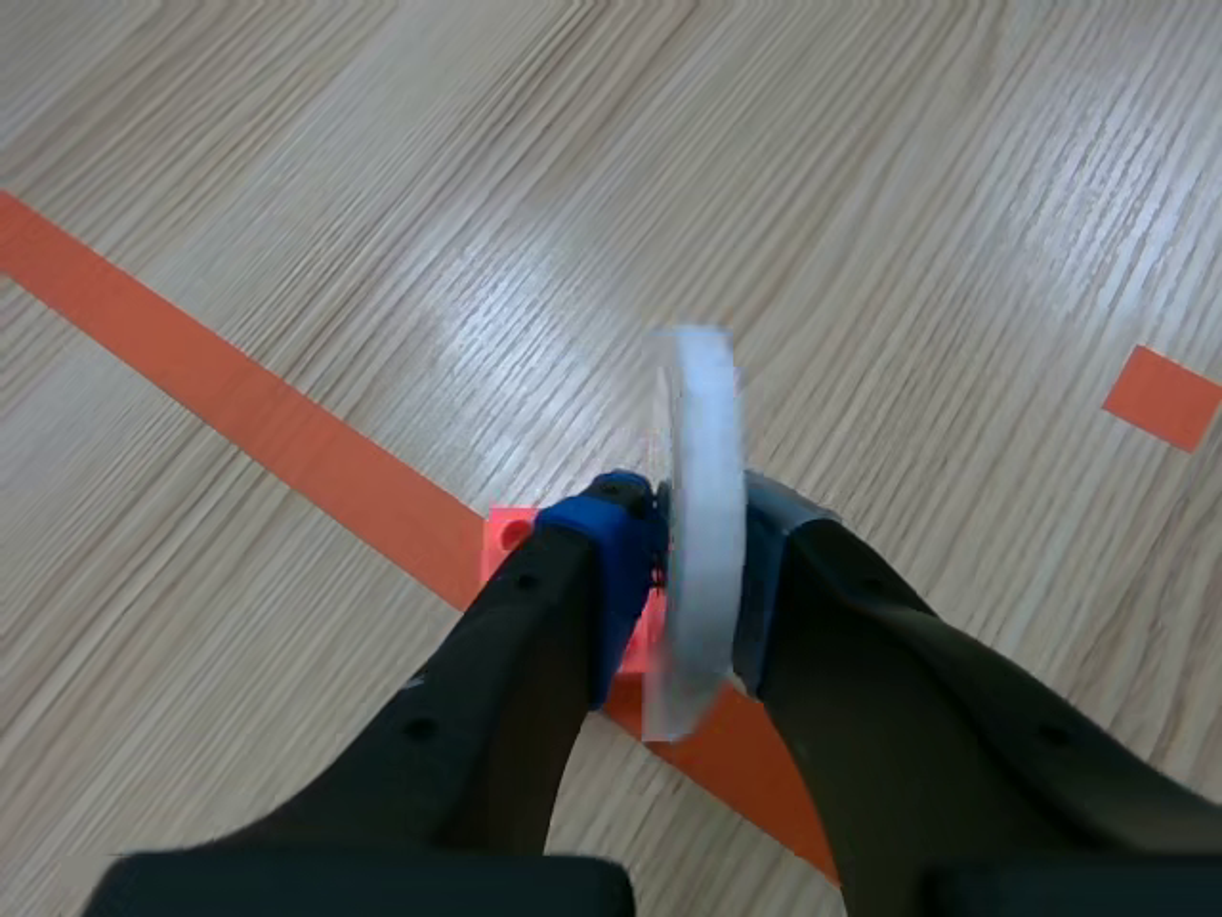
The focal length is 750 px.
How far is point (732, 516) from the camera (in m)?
0.12
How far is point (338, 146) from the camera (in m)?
0.23
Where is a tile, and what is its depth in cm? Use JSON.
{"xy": [697, 518], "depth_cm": 11.8}
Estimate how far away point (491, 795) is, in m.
0.08
